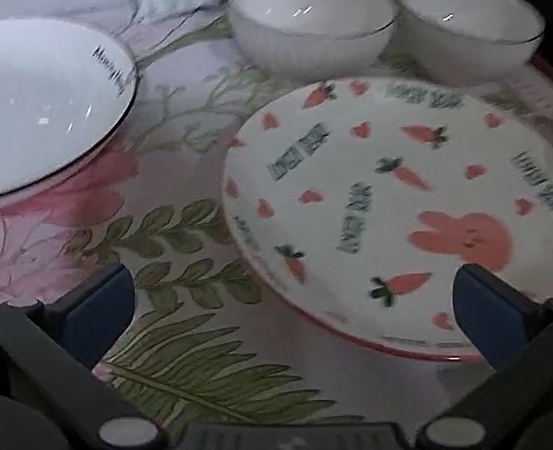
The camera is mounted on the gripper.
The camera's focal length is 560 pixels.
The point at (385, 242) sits 281 millimeters from the camera.
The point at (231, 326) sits 249 millimeters from the camera.
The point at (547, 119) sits 384 millimeters from the camera.
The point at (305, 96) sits 324 millimeters from the camera.
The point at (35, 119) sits 327 millimeters from the camera.
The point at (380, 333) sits 246 millimeters from the camera.
